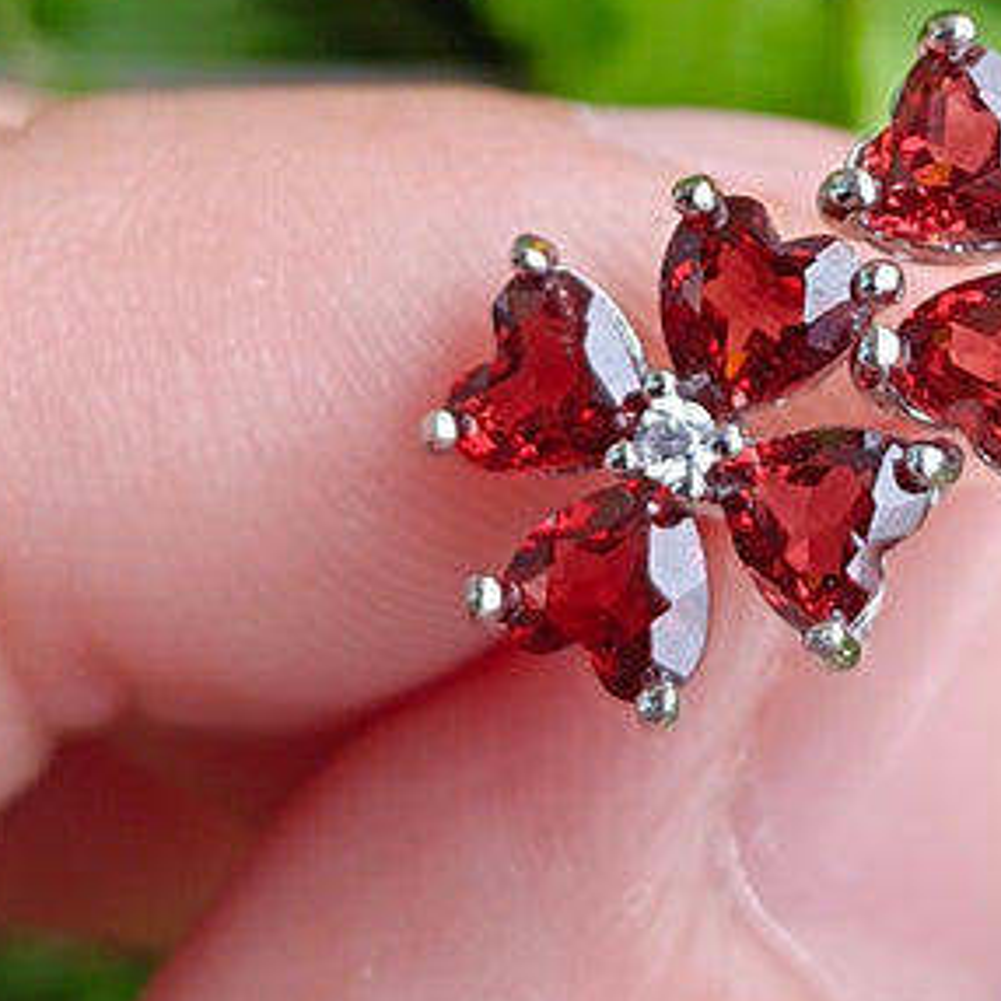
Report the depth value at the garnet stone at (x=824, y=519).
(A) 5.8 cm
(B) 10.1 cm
B
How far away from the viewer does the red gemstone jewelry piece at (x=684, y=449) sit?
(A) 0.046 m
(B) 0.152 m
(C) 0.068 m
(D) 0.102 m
D
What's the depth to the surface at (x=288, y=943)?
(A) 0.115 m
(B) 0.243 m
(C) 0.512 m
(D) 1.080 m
A
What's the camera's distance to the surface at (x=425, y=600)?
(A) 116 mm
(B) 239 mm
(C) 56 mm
A
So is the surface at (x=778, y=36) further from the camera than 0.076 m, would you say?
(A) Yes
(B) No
A
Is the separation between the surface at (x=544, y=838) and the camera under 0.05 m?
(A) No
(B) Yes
A
